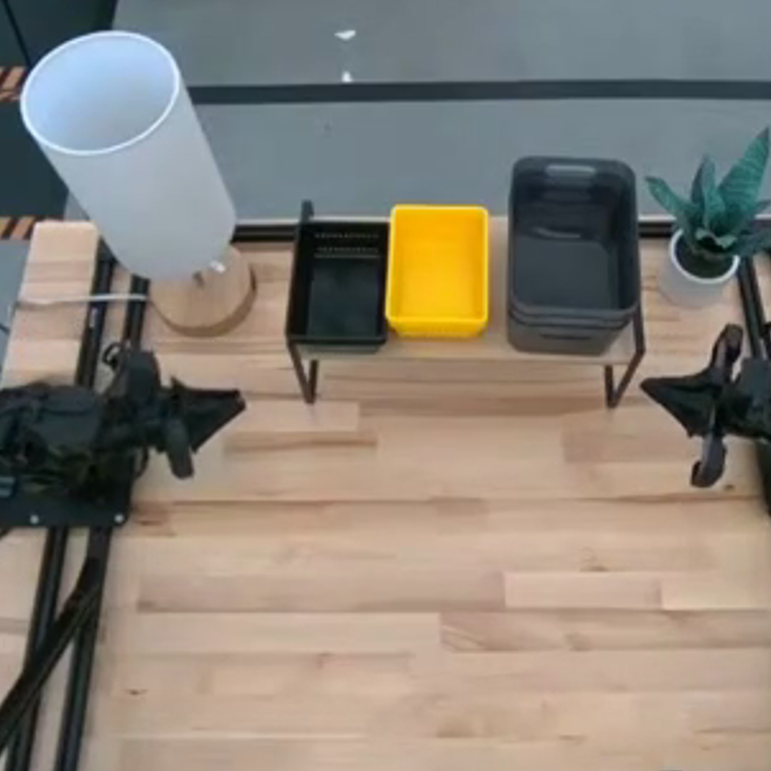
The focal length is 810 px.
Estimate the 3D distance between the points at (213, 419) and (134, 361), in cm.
11.0
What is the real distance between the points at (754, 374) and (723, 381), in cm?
6.3
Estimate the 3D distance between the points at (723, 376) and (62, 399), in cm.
68.0
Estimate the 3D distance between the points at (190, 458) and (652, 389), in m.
0.498
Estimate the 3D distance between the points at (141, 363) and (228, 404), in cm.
10.8
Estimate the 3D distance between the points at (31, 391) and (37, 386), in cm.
1.1
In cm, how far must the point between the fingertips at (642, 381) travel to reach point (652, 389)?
1.6
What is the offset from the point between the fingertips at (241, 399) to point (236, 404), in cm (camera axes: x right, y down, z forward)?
-0.1, 0.5, -2.0
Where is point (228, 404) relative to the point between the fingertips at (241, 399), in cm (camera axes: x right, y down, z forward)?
-0.8, 0.4, -2.7
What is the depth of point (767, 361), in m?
0.820
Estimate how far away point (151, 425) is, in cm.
87.7
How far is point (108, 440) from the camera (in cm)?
86.0
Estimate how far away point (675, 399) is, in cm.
87.9
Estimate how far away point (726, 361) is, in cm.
90.8
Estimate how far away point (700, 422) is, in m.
0.862
